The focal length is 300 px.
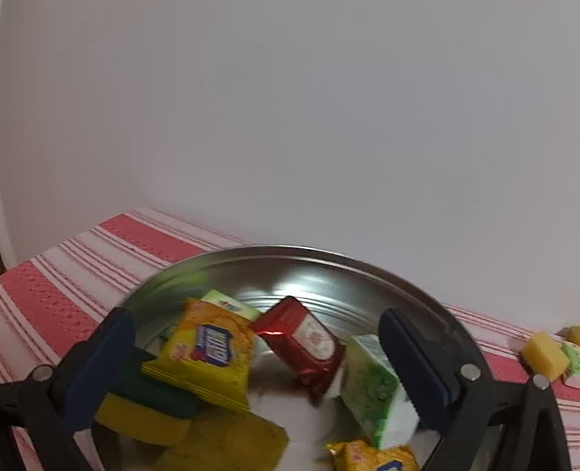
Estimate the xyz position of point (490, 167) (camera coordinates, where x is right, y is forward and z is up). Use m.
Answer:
(0.268, 0.316, 0.086)

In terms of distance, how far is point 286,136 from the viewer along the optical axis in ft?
1.354

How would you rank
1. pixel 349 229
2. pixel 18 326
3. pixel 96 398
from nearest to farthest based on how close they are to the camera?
pixel 96 398 < pixel 18 326 < pixel 349 229

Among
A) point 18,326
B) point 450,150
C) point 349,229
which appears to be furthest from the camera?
point 349,229

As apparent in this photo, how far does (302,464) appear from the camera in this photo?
0.538ft

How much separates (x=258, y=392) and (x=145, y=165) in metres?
0.478

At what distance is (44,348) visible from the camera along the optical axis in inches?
7.16

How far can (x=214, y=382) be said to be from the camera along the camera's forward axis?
0.467ft

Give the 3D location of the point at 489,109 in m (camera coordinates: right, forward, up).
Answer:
(0.262, 0.289, 0.156)

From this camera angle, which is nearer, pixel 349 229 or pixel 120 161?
pixel 349 229

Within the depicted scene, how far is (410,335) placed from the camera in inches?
3.69

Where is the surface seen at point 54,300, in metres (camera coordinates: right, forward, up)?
(-0.248, 0.234, -0.073)

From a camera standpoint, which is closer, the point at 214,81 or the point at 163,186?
the point at 214,81

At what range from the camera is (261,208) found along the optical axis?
0.469 meters

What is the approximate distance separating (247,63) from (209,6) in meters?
0.133

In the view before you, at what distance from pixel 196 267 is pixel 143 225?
246mm

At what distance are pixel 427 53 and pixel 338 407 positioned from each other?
1.327 feet

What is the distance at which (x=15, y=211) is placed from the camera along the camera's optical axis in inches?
27.48

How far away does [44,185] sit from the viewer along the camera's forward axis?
23.44 inches

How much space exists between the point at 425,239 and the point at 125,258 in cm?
40.9

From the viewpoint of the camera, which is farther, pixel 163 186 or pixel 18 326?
pixel 163 186

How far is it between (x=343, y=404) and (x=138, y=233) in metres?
0.363

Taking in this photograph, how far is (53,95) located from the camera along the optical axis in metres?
0.471
